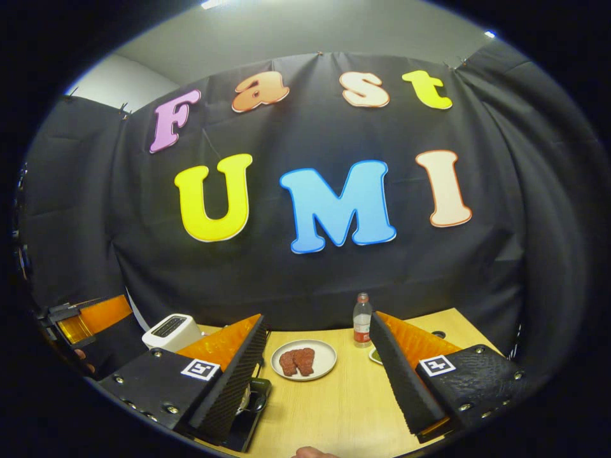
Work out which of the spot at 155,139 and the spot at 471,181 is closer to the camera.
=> spot at 471,181
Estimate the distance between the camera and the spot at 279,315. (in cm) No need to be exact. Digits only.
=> 69
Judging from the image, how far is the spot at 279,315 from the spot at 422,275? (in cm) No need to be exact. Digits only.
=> 55
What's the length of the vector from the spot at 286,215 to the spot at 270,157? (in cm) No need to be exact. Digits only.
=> 23
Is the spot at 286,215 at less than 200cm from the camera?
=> Yes
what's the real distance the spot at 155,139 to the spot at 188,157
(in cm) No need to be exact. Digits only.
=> 26
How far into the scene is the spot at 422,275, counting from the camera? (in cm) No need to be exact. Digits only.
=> 61
